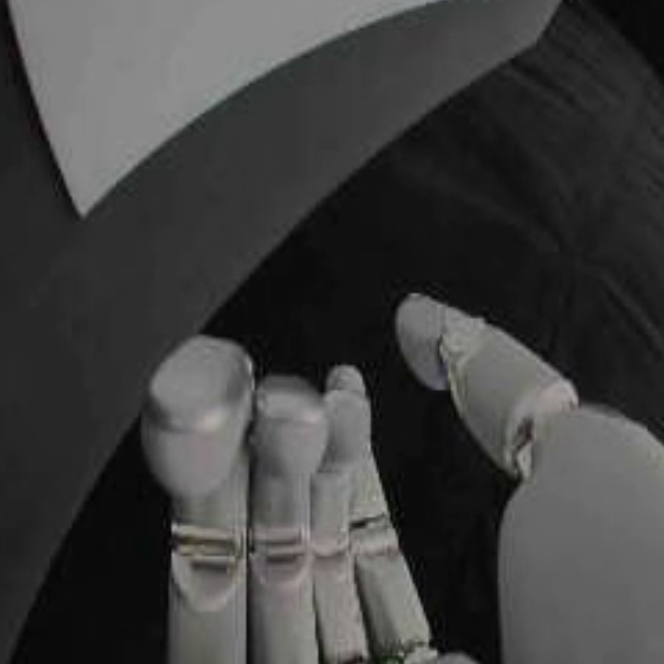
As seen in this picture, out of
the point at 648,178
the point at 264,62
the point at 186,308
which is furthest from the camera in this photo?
the point at 648,178

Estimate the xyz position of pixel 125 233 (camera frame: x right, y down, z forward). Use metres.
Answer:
(-0.116, -0.048, 0.201)

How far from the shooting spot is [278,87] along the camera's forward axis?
0.23 metres

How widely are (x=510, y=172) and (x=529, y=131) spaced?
204mm

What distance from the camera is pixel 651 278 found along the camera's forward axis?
90.0 cm

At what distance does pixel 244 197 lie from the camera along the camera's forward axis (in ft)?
0.91

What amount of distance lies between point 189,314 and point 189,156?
11.4cm

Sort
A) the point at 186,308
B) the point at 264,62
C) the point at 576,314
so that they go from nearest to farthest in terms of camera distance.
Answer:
the point at 264,62
the point at 186,308
the point at 576,314

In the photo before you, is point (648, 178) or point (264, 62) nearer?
point (264, 62)

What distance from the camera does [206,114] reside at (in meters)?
0.20

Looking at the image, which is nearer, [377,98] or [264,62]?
[264,62]

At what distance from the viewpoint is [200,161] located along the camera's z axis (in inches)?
8.62

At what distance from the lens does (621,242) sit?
93.3 cm

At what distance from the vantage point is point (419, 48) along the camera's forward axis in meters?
0.33

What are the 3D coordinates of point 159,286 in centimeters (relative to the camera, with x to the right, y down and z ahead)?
(-11.7, -2.8, 25.0)

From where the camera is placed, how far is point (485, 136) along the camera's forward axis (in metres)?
1.00

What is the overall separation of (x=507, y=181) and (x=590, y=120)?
1.823 ft

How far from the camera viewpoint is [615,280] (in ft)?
2.88

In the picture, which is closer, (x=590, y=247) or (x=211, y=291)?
(x=211, y=291)

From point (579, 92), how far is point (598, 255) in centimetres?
65.3

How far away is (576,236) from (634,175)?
480mm

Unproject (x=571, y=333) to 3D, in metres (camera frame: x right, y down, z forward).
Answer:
(0.579, -0.020, 0.797)

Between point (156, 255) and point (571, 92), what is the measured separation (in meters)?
1.50
